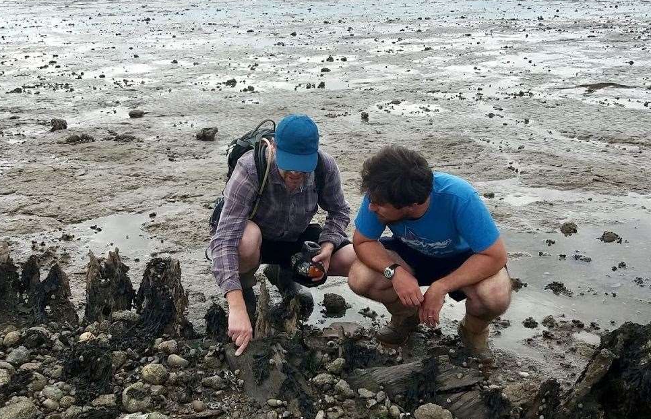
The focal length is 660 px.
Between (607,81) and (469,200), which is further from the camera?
(607,81)

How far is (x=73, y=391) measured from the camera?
3896mm

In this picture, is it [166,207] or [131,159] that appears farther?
[131,159]

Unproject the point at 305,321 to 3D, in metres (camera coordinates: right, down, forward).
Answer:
(-0.15, 0.85, 5.09)

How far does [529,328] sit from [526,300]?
0.40 m

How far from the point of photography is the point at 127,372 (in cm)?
410

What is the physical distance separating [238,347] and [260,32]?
15.1 meters

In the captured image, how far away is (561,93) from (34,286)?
28.2 feet

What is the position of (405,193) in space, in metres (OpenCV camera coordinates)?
(0.45, -0.09, 3.75)

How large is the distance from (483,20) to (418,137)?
11616 millimetres

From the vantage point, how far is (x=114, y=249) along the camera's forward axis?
6.18 meters

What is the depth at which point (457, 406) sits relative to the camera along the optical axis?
382 cm

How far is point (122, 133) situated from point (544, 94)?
21.4 ft

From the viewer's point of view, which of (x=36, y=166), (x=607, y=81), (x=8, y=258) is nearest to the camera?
(x=8, y=258)

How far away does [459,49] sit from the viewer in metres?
14.6

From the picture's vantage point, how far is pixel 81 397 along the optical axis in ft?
12.6

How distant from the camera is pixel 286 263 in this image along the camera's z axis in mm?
5016

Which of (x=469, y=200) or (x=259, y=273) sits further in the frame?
(x=259, y=273)

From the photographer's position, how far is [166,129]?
9.48 m

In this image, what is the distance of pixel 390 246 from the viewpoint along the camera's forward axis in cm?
463

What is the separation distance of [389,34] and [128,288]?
13.5 meters

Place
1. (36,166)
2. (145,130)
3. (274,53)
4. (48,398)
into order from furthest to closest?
(274,53) > (145,130) > (36,166) > (48,398)

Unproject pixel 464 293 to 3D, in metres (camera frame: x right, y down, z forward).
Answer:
(0.90, 0.54, 4.28)
